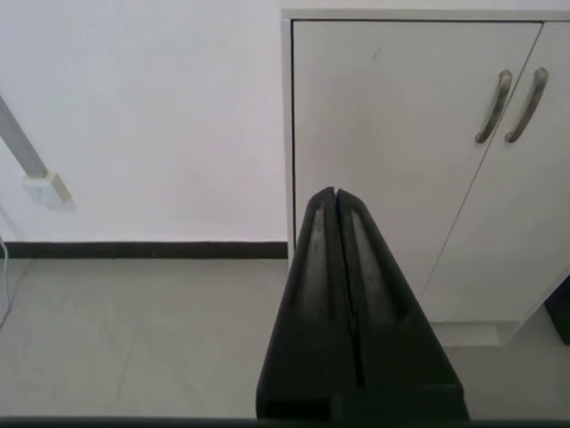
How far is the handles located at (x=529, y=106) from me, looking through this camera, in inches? 19.1
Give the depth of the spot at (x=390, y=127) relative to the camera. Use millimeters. 516
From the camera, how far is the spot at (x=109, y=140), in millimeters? 945
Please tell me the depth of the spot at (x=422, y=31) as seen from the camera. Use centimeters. 41.9
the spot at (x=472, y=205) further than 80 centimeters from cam nope
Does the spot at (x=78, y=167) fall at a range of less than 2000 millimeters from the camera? yep
